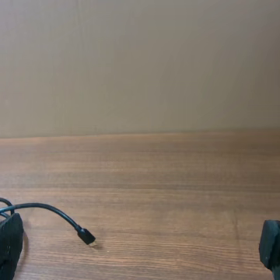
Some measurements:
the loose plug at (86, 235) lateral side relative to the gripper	left
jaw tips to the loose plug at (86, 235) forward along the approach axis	16.9 centimetres
